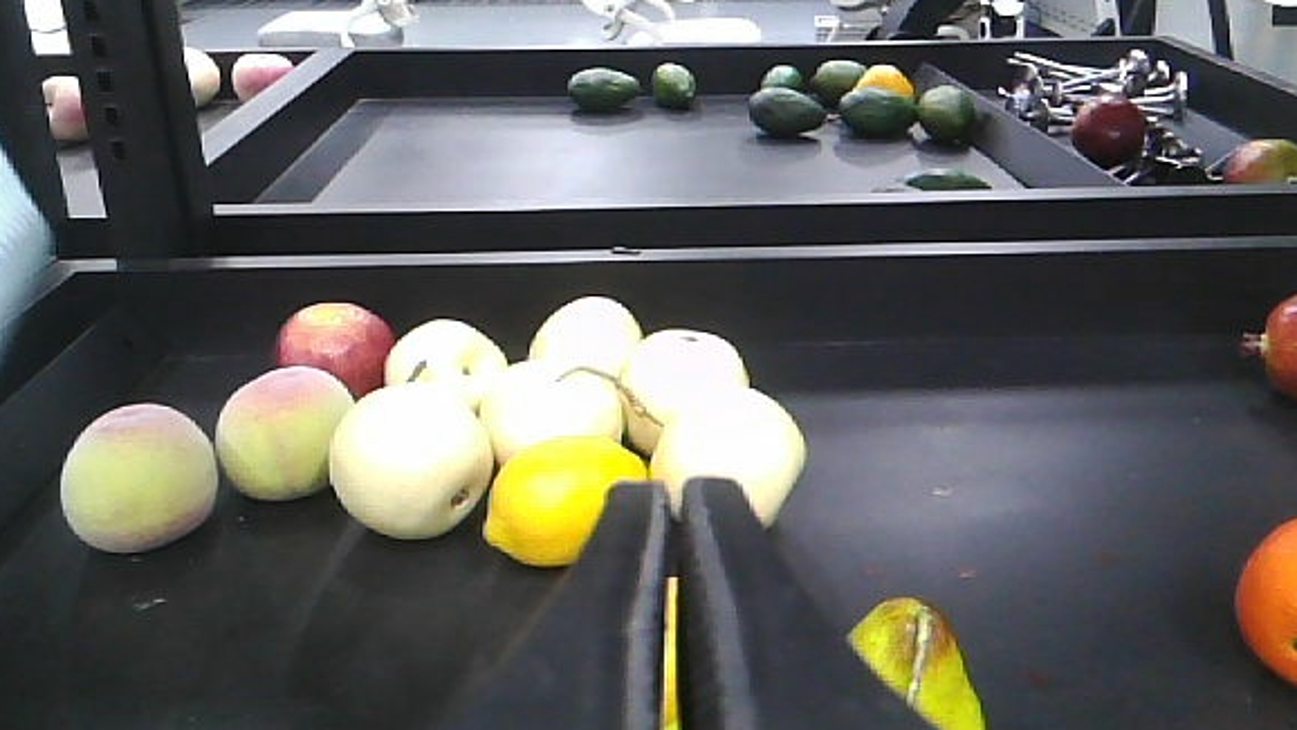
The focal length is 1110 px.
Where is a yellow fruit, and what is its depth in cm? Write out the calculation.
Location: (548, 493)
Edge pixels: (506, 551), (602, 439)
Apparent span = √((602 - 506)² + (551 - 439)²) = 148 px
Actual span ≈ 7.6 cm
Depth = focal length × actual span / apparent span = 1110 × 7.6 / 148 = 57.0 cm
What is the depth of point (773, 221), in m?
0.920
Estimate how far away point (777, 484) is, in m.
0.583
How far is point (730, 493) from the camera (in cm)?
11.0
